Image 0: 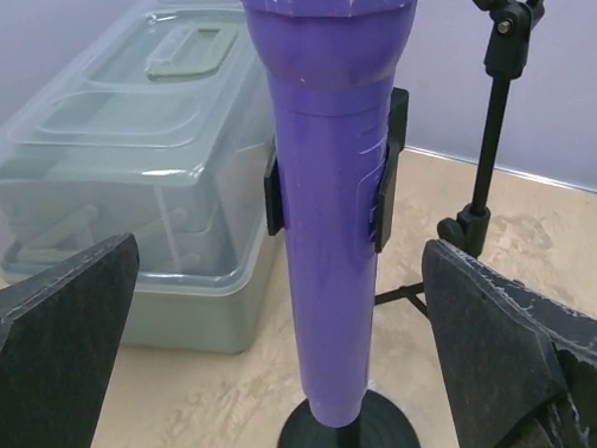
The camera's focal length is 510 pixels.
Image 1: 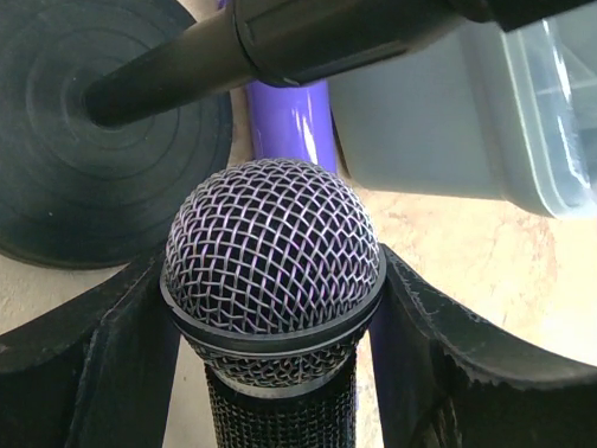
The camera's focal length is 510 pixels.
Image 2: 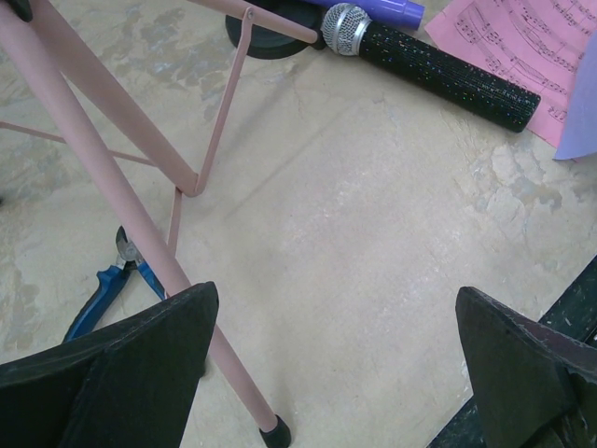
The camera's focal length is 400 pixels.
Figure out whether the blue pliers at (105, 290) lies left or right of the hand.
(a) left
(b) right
a

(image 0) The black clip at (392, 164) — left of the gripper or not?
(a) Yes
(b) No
b

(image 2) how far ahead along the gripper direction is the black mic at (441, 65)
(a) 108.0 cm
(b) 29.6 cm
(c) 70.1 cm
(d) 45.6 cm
b

